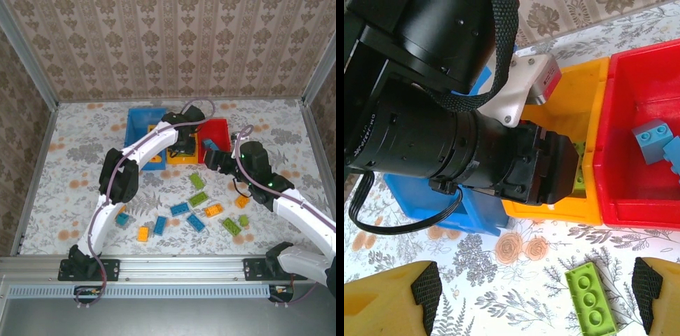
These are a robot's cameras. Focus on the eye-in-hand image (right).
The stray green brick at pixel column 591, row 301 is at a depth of 25 cm.
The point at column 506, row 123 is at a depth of 21 cm.
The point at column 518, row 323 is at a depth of 29 cm.
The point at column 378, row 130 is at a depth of 14 cm.
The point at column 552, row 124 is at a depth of 40 cm.
